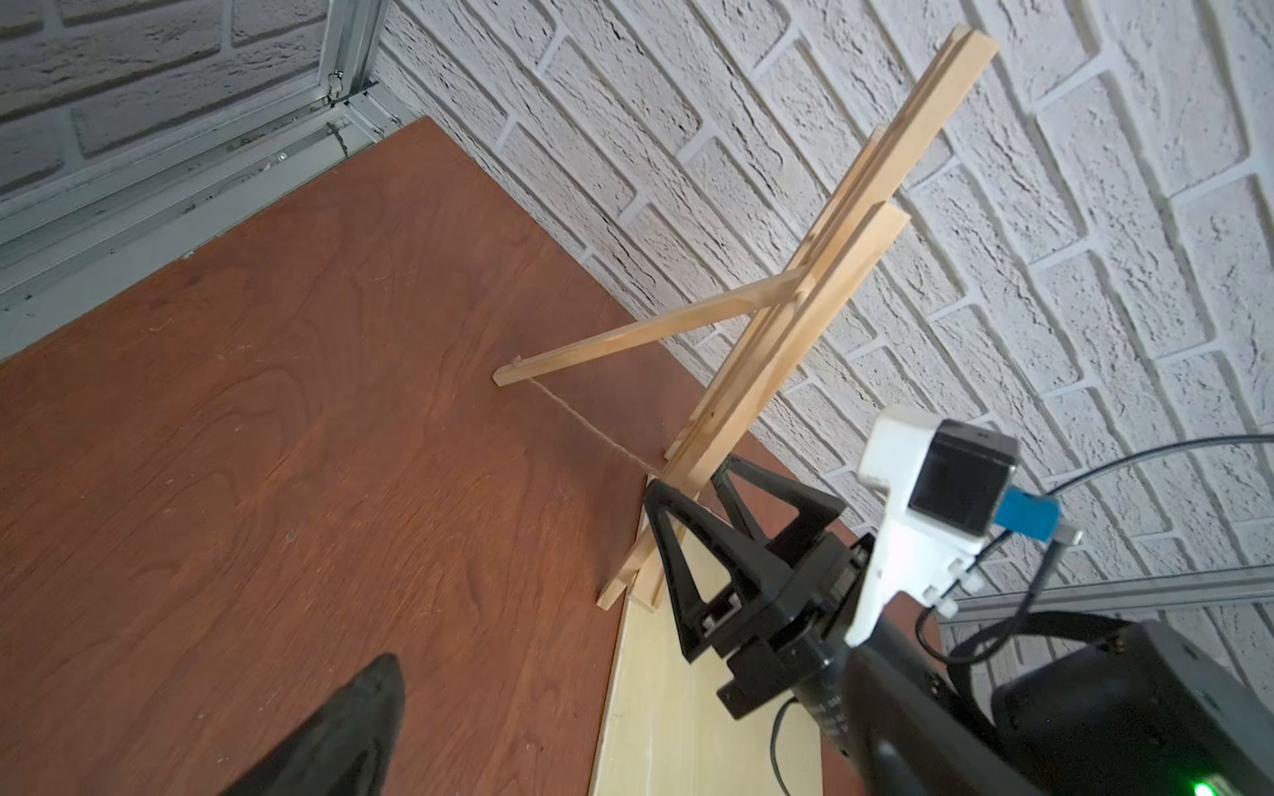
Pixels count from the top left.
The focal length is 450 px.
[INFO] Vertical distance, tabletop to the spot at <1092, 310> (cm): 36.2
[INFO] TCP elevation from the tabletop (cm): 26.0
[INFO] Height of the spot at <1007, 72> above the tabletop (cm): 38.2
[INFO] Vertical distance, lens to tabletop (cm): 34.4
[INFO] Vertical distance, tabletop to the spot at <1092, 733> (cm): 29.5
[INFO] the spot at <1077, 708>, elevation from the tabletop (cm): 29.4
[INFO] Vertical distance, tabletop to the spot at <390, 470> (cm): 0.0
